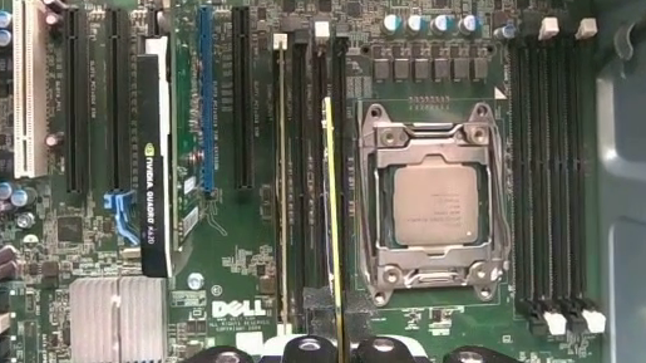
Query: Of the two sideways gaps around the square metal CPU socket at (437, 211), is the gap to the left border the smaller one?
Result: No
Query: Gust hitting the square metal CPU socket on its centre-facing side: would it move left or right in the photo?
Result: Right
